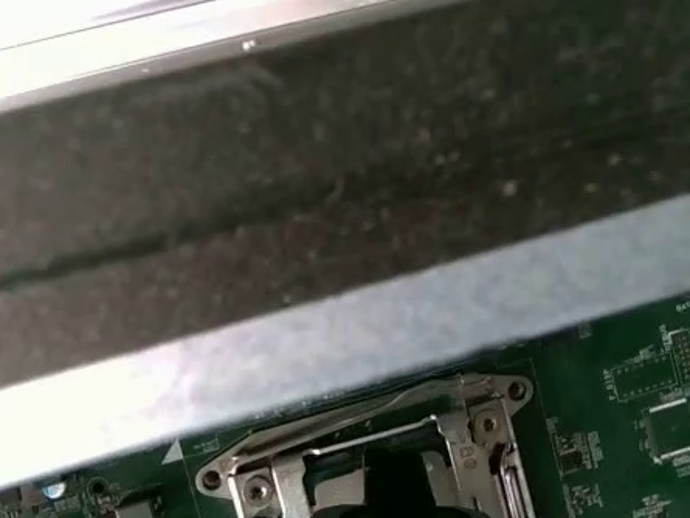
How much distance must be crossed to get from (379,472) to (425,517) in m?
0.023

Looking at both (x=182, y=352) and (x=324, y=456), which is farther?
(x=324, y=456)

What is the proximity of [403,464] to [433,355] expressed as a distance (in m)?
0.106

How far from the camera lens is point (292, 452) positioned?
0.177m

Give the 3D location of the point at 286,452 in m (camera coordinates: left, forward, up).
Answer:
(0.017, 0.177, -0.055)

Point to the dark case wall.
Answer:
[352,174]

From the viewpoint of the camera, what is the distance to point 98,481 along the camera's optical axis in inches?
7.07

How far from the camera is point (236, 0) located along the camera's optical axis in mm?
190

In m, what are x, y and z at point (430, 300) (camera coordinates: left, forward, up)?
(-0.005, 0.033, -0.002)

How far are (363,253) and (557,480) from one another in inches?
7.20

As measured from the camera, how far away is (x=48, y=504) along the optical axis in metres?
0.179

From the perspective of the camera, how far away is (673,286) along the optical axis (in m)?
0.035

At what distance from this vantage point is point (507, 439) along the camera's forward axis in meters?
0.182

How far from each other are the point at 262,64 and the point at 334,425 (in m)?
0.156

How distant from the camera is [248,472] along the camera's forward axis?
6.95 inches

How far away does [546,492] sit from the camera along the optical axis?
0.190 metres

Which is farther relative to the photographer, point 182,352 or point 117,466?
point 117,466

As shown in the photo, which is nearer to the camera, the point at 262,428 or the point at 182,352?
the point at 182,352
